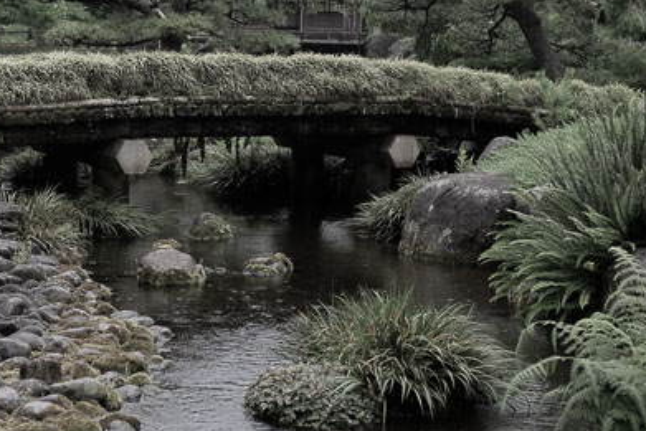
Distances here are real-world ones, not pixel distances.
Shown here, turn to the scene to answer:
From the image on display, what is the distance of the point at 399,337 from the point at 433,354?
0.89ft

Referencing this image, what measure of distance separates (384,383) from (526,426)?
0.99 meters

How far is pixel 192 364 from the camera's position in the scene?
32.9ft

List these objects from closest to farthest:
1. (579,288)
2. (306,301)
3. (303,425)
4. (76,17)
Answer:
(303,425) → (579,288) → (306,301) → (76,17)

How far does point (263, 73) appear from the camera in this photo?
17.2 meters

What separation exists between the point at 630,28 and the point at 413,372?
20.9 meters

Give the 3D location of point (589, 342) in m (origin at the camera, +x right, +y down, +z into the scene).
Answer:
(1.52, 0.73, 7.31)

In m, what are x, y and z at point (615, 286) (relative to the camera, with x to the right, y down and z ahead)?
(2.26, 0.55, 9.89)

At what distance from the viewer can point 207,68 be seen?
55.0 feet

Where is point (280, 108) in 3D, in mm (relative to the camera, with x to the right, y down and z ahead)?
(-599, -1500, 17284)

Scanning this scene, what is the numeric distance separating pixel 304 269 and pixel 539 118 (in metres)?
5.81

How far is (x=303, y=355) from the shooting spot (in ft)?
33.1

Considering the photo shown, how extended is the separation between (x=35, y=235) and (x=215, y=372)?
180 inches

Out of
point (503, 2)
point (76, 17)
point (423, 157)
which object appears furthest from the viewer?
point (76, 17)

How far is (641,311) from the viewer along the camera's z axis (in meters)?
8.67

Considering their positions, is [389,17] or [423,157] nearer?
[423,157]

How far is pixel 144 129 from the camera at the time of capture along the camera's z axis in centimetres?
1643

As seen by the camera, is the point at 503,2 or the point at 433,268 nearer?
the point at 433,268

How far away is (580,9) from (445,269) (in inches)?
456

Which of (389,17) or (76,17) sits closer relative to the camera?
(389,17)

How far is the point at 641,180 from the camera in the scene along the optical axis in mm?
10456

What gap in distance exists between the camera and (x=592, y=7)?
23962mm

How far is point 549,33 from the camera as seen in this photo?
27052 mm
